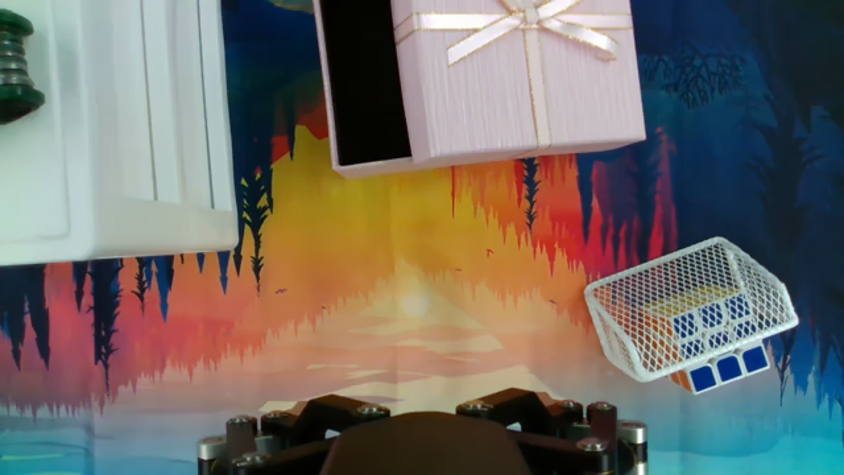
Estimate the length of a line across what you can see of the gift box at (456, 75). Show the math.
True span ≈ 19.8 cm
Endpoints: (326, 89), (634, 58)
Span in the image = √((634 - 326)² + (89 - 58)²) = 310 px
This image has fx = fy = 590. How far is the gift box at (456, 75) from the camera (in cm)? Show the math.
Depth = focal length × true span / span in the image = 590 × 19.8 / 310 = 37.7 cm
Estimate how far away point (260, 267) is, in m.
0.442
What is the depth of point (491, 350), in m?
0.445
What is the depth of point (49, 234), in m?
0.244
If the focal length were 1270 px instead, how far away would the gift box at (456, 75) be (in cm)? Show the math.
Depth = focal length × true span / span in the image = 1270 × 19.8 / 310 = 81.1 cm
